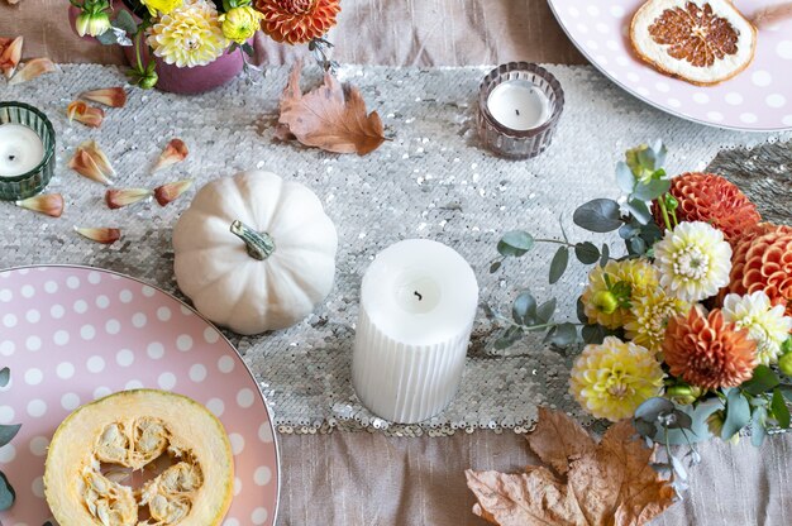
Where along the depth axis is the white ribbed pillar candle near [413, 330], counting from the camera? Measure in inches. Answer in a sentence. Relative to the camera, the white ribbed pillar candle near [413, 330] sits at a depth of 39.7 inches.
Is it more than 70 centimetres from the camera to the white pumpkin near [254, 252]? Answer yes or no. yes
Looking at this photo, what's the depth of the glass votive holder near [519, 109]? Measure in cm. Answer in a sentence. The estimated depth of the glass votive holder near [519, 109] from the camera is 115.0 centimetres.
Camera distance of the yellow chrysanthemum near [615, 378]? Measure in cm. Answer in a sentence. Along the camera's viewing axis, the yellow chrysanthemum near [615, 378] is 99.6 centimetres out.
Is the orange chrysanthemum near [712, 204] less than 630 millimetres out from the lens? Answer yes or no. no
